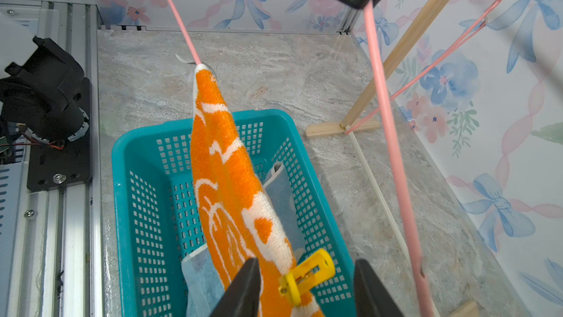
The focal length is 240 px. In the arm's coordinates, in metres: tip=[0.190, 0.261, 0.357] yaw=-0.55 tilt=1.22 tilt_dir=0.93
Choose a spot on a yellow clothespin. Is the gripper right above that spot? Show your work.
Yellow clothespin: pixel (322, 261)
Going straight down, the gripper lands at: (314, 270)
Gap right in the image ~ 0.001 m
Gap up in the image ~ 0.001 m
Image right, in the arm's axes = (cos(yaw), sin(yaw)) = (cos(-0.55), sin(-0.55)) = (0.853, -0.523)
Image up, in the arm's axes = (-sin(yaw), cos(yaw)) = (0.523, 0.853)
Move = gap right * image right + gap up * image up = 0.001 * (0.853, -0.523) + 0.001 * (0.523, 0.853) = (0.001, 0.000) m
Goal = tip + move = (0.190, 0.261) + (0.001, 0.000) = (0.191, 0.261) m
Distance to move = sqrt(0.001**2 + 0.000**2) = 0.001 m
Lined up (within 0.02 m)? 0.001 < 0.02, so yes
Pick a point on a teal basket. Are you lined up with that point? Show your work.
Teal basket: pixel (159, 233)
Going straight down, the gripper lands at: (314, 270)
Gap right in the image ~ -0.157 m
Gap up in the image ~ 0.109 m
Image right, in the arm's axes = (cos(yaw), sin(yaw)) = (cos(-0.55), sin(-0.55)) = (0.853, -0.523)
Image up, in the arm's axes = (-sin(yaw), cos(yaw)) = (0.523, 0.853)
Move = gap right * image right + gap up * image up = -0.157 * (0.853, -0.523) + 0.109 * (0.523, 0.853) = (-0.077, 0.175) m
Goal = tip + move = (0.190, 0.261) + (-0.077, 0.175) = (0.113, 0.436) m
Distance to move = sqrt((-0.077)**2 + 0.175**2) = 0.191 m
Lined up (within 0.02 m)? 0.191 >= 0.02, so no
